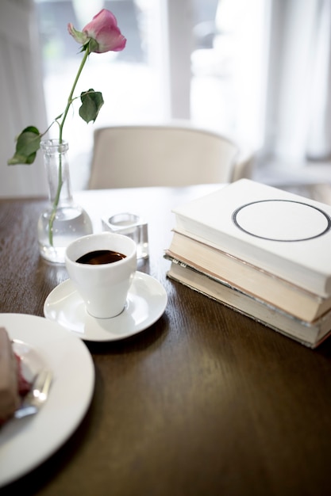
How much is the width of the white coffee cup in mm? Roughly is fine.
76 mm
Need depth of the clear glass vase from the camera. I need it in mm. Roughly is fine.
761 mm
Camera-to-white coffee cup range in mm? Roughly is fine.
615 mm
Can u tell how long the white saucer is
I need it in mm. Roughly is fine.
113 mm
whats closer to the camera the white saucer or the small glass object
the white saucer
At what distance from the camera does the silver fork appear in mm? Roughly is fine.
561 mm
